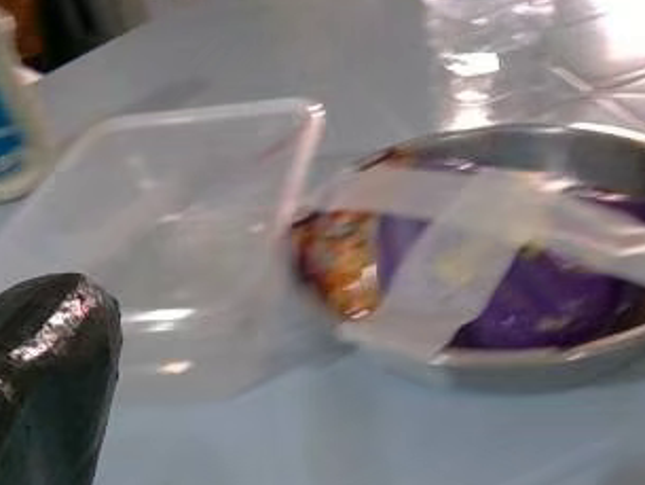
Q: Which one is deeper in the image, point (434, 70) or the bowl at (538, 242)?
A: Farther: point (434, 70)
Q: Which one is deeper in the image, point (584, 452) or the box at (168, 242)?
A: Farther: the box at (168, 242)
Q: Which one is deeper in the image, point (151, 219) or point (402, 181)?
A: Farther: point (151, 219)
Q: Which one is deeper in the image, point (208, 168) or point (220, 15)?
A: Farther: point (220, 15)
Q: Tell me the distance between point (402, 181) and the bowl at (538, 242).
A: Just about 0.073 metres.
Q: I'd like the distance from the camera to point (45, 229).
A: The camera is 0.383 metres from point (45, 229).
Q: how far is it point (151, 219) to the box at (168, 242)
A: They're about 0.029 metres apart.
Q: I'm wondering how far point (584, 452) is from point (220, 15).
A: Around 0.658 metres, point to point.
